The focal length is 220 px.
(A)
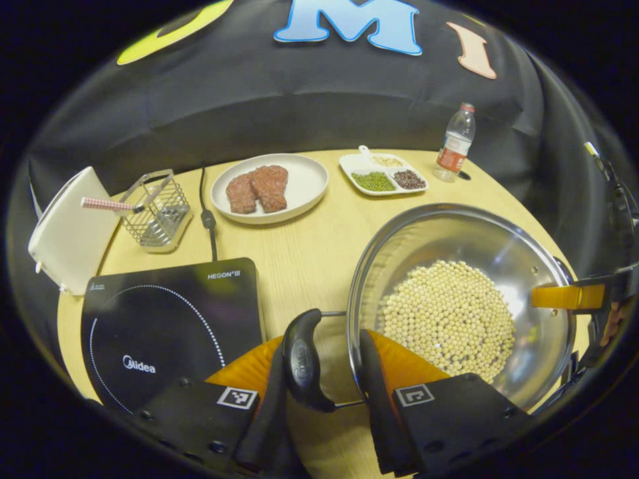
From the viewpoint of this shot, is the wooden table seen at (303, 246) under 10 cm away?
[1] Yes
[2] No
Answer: 2
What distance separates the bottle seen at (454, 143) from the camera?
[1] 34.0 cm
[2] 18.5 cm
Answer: 1
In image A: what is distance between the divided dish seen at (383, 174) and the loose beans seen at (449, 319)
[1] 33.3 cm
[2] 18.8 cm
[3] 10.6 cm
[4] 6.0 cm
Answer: 1
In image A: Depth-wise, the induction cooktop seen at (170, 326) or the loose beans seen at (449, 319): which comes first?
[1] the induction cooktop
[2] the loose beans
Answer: 1
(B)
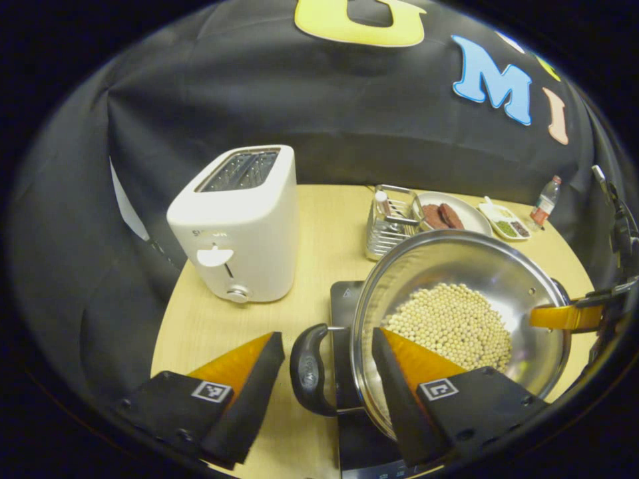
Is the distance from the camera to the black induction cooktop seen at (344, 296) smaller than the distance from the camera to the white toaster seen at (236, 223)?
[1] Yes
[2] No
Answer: 2
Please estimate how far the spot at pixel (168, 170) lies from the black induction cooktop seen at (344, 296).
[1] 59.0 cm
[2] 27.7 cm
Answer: 1
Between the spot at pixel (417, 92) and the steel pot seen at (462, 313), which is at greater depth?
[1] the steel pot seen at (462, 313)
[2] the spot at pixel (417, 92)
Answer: 2
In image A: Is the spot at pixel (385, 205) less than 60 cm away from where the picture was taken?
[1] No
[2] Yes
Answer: 2
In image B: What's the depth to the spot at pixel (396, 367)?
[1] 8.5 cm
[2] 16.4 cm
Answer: 1
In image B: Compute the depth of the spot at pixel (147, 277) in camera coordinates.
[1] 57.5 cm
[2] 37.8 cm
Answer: 2
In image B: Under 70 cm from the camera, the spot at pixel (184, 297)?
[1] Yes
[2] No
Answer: 1
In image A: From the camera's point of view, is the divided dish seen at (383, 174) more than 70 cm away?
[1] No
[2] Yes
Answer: 1
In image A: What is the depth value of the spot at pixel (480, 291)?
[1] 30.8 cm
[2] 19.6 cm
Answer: 2
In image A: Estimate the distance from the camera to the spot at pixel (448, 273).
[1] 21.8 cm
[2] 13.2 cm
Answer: 1
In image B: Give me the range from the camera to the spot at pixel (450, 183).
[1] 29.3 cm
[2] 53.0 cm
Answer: 2
